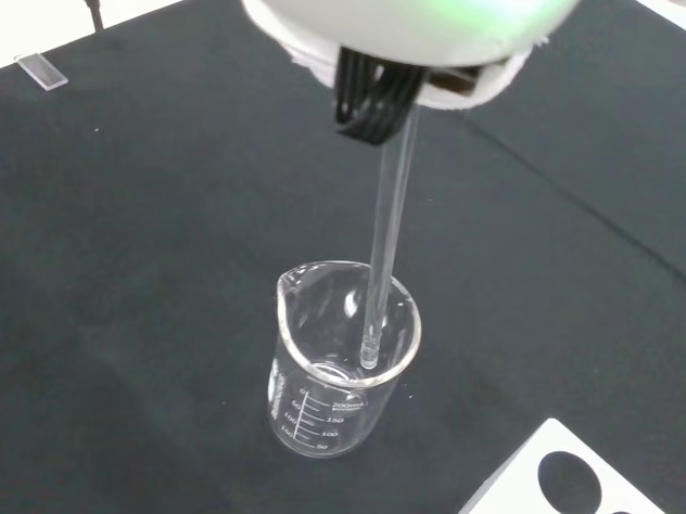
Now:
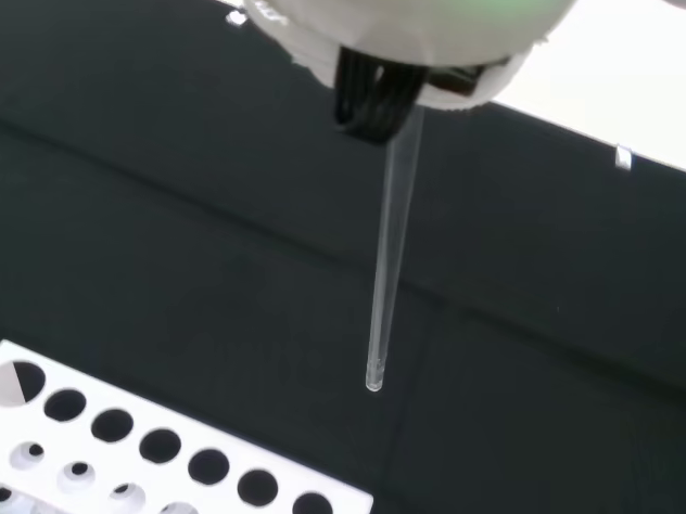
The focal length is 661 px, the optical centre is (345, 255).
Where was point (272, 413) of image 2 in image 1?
out of view
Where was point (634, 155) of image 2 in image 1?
out of view
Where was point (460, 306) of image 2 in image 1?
out of view
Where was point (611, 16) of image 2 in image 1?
out of view
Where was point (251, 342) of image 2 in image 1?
out of view
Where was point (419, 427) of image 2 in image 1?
out of view
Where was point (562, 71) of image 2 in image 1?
out of view
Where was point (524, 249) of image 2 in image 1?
out of view
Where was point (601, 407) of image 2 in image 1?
out of view
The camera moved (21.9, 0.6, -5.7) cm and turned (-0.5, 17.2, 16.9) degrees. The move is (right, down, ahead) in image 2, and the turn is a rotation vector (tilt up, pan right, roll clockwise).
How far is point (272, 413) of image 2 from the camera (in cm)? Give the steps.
Same point in image 1: out of view, so can't triangulate
Depth ≈ 49.6 cm
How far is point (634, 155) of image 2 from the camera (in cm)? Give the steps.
Same point in image 1: out of view, so can't triangulate
Depth ≈ 83.3 cm
